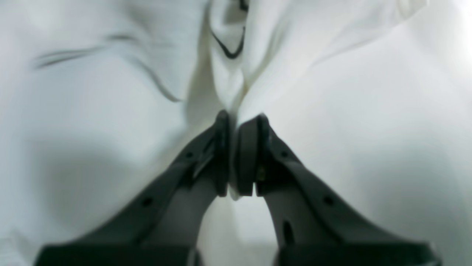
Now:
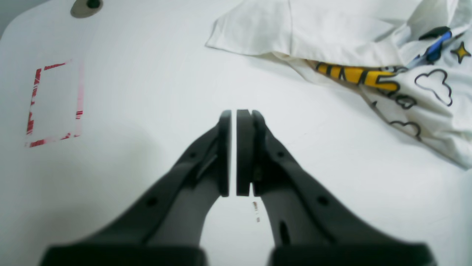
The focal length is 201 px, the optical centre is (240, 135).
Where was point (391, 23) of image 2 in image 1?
out of view
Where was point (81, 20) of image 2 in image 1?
out of view
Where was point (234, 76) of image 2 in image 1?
out of view
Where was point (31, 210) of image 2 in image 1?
out of view
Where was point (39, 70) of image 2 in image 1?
out of view
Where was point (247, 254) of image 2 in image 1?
out of view
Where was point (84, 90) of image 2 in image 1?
out of view
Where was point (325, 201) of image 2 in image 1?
on the gripper
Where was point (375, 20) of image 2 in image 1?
out of view
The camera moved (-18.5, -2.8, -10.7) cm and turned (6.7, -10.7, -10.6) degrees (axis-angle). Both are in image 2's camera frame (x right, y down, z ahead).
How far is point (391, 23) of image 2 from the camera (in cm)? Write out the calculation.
In image 1: out of view, so can't triangulate
Depth by eye ~ 33.9 cm
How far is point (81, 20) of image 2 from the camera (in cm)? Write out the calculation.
In image 1: out of view, so can't triangulate
Depth by eye ~ 41.6 cm
